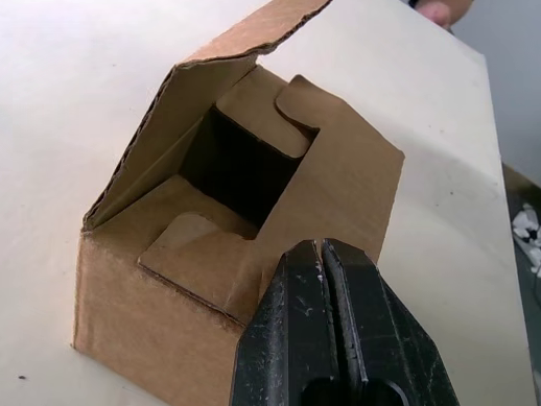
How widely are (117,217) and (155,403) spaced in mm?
62

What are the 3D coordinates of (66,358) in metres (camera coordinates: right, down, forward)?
(-0.061, 0.046, 0.121)

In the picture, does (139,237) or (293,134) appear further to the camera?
(293,134)

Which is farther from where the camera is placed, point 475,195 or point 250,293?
point 475,195

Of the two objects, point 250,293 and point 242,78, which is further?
point 242,78

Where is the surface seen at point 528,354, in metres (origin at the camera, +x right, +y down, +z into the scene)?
(0.137, 0.080, 0.210)

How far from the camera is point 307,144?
0.445 ft

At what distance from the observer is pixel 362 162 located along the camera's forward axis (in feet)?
0.453

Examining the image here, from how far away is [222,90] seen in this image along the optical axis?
13.1cm

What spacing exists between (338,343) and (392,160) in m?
0.097

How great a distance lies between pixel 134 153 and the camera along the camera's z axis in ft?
0.298

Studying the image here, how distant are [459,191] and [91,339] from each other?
26.2cm

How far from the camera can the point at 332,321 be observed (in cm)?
6.4

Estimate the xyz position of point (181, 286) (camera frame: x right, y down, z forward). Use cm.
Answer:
(-2.0, 1.8, 9.0)

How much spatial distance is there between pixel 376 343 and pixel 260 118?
0.093 metres

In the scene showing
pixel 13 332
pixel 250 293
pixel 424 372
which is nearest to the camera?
pixel 424 372

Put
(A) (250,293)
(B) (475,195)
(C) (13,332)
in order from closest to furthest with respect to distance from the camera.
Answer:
(A) (250,293)
(C) (13,332)
(B) (475,195)

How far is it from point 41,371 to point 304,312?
93mm

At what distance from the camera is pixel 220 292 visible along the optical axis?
0.089 meters

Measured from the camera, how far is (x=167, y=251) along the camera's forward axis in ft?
0.307

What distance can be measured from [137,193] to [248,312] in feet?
0.134

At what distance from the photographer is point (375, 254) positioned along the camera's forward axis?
117 millimetres

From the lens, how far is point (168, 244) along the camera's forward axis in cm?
9.4
